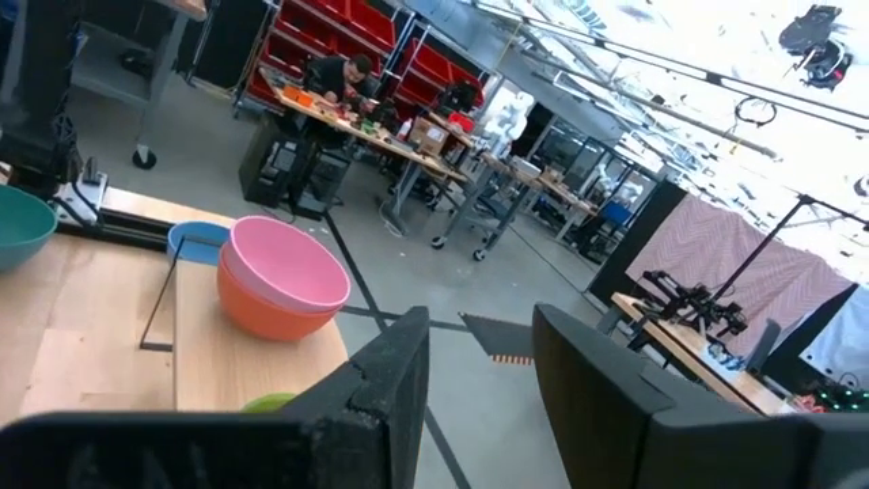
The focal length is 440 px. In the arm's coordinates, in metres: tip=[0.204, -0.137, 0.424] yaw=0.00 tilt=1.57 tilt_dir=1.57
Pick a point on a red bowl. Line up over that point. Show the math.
Red bowl: at (269, 321)
Where the gripper would land: below the picture
Error right in the picture ≈ -0.072 m
Error up in the picture ≈ 0.307 m
Picture right, in the arm's axes = (cos(yaw), sin(yaw)) = (cos(0.00), sin(0.00)) = (1.000, 0.000)
Picture up, in the arm's axes = (-sin(yaw), cos(yaw)) = (0.000, 1.000)
Move = error right × picture right + error up × picture up = -0.072 × (1.000, 0.000) + 0.307 × (0.000, 1.000) = (-0.072, 0.307) m
Goal = tip + move = (0.204, -0.137) + (-0.072, 0.307) = (0.132, 0.170) m
Length of the move = √((-0.072)² + 0.307²) = 0.315 m
Lined up before the move (within 0.02 m)? 0.315 ≥ 0.02, so no
